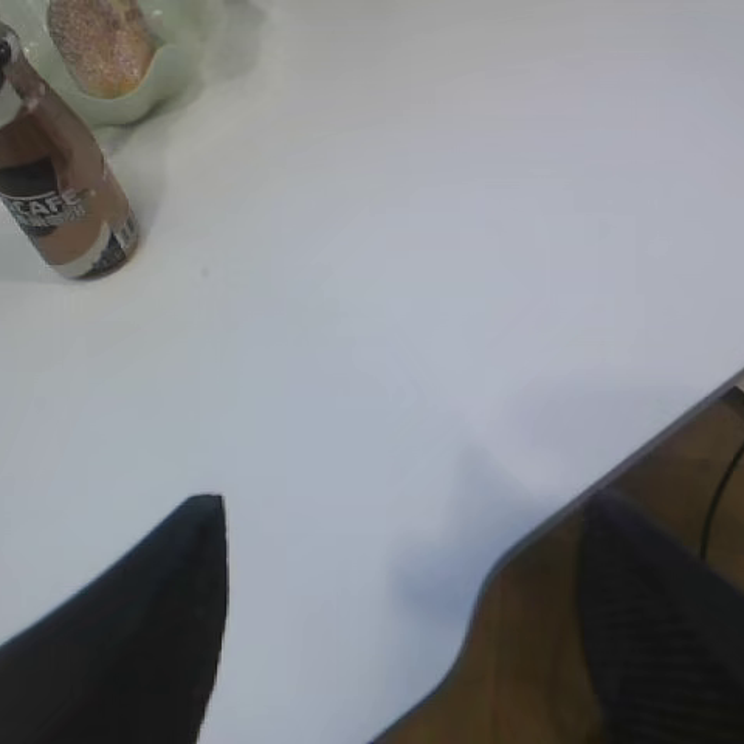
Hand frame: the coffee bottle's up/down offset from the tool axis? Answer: Up by 21 mm.
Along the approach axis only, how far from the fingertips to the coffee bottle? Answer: About 288 mm.
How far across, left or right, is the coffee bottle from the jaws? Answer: Left by 176 mm.
